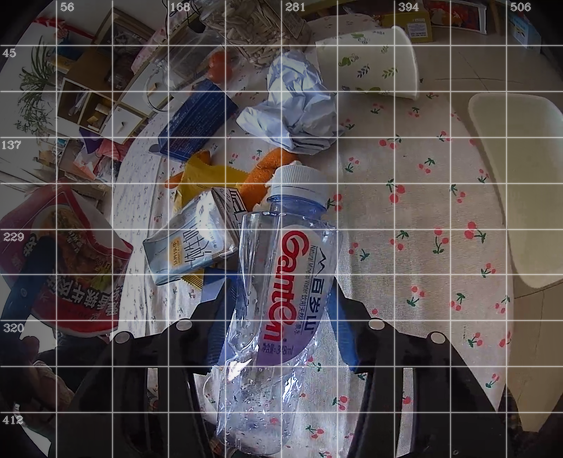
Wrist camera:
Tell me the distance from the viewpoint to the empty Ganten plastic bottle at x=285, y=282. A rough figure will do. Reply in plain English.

The distance from the camera to the empty Ganten plastic bottle at x=285, y=282 is 9 cm.

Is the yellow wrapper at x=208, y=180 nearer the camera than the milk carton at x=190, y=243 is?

no

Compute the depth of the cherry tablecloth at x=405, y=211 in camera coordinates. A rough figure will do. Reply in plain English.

The distance from the camera to the cherry tablecloth at x=405, y=211 is 13 cm.

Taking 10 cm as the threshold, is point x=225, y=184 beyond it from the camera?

yes

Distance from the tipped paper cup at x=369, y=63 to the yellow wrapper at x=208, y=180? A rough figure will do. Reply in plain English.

Between the yellow wrapper at x=208, y=180 and the tipped paper cup at x=369, y=63, the distance is 18 cm.

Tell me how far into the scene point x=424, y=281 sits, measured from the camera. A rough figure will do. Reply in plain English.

The estimated depth of point x=424, y=281 from the camera is 12 cm.

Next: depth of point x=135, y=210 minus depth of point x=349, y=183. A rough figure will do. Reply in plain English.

Point x=135, y=210 is farther from the camera than point x=349, y=183 by 21 cm.

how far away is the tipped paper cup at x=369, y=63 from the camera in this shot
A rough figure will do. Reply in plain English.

The tipped paper cup at x=369, y=63 lies at roughly 12 cm from the camera.

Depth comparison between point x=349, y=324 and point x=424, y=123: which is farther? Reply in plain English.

Of point x=349, y=324 and point x=424, y=123, the more remote from the camera is point x=424, y=123.

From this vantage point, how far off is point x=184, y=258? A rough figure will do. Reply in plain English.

The camera sees point x=184, y=258 at a depth of 17 cm.

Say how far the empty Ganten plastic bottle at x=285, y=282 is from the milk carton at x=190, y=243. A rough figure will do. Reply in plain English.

The distance of the empty Ganten plastic bottle at x=285, y=282 from the milk carton at x=190, y=243 is about 11 cm.

